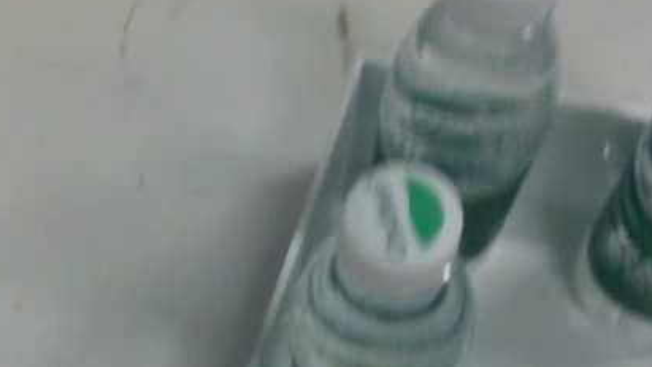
depth reading for the white Cestbon cap at (400, 229):
25.5 centimeters
object width the white Cestbon cap at (400, 229):
3.0 centimeters
